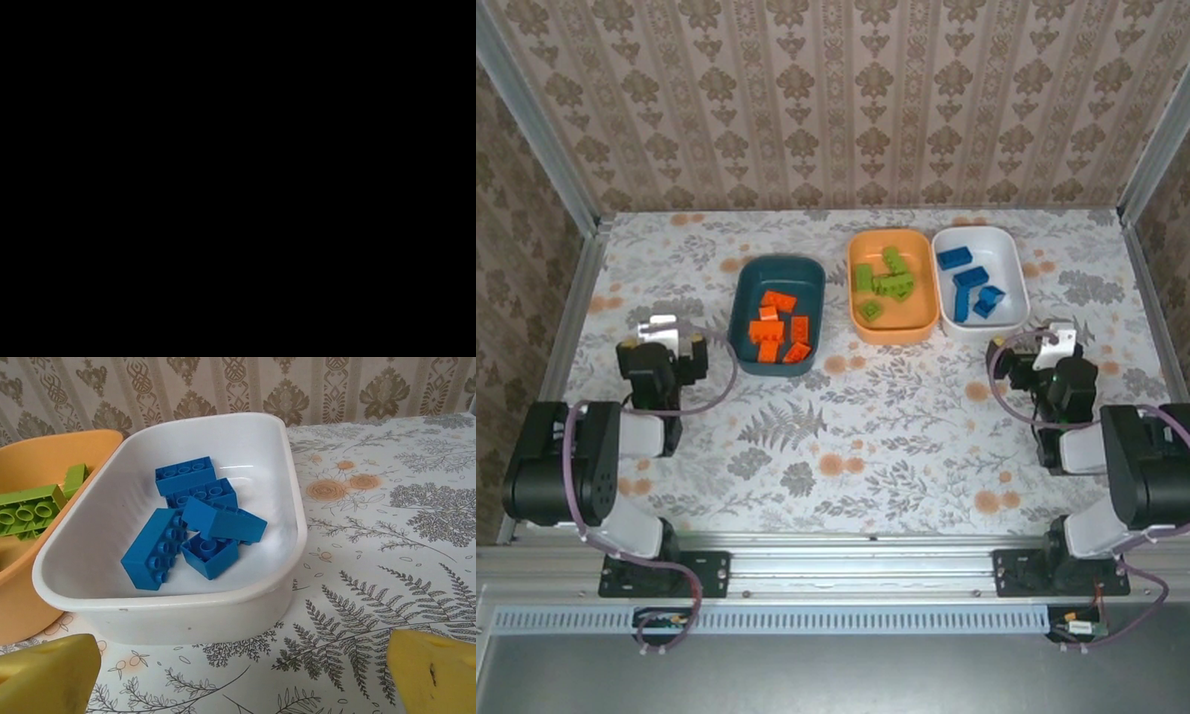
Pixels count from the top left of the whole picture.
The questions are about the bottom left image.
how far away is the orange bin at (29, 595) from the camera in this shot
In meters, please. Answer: 0.186 m
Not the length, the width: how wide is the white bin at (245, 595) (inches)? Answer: 6.3 in
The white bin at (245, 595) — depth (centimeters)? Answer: 13.6 cm
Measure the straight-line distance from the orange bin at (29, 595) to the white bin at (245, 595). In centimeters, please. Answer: 14.8 cm
